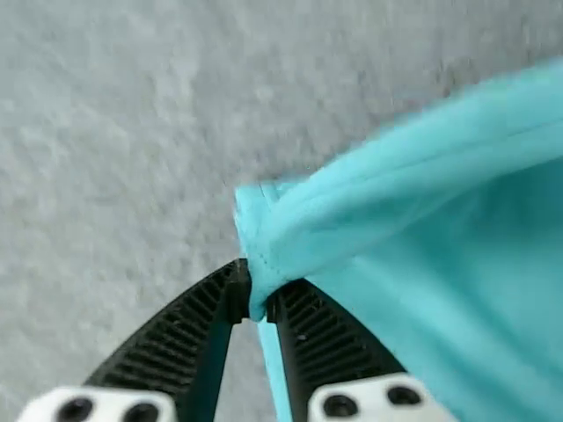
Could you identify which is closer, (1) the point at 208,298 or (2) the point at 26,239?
(1) the point at 208,298

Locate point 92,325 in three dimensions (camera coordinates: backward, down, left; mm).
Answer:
(-222, 66, 98)

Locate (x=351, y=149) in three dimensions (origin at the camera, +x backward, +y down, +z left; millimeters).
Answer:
(-205, -29, -41)

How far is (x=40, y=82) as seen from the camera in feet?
0.732

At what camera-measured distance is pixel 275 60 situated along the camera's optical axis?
209mm

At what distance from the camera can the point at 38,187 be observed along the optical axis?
22.4 centimetres

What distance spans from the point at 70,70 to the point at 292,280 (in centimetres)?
18.1

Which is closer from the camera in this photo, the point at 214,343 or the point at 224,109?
the point at 214,343

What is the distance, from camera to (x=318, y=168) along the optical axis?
0.680ft

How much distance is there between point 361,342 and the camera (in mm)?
90

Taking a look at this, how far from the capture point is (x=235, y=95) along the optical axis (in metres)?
0.211

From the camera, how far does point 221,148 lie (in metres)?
0.212

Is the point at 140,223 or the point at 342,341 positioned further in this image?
the point at 140,223

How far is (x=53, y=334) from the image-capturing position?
22.5cm

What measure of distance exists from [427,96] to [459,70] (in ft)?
0.065

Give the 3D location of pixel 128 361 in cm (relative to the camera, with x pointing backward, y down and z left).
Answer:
(-8.5, 3.3, 3.0)

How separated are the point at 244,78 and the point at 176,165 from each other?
5.8 centimetres

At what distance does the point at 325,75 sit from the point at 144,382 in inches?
6.74

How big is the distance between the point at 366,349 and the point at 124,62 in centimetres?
19.7

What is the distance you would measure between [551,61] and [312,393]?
0.669 ft

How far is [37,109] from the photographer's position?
22.3 centimetres
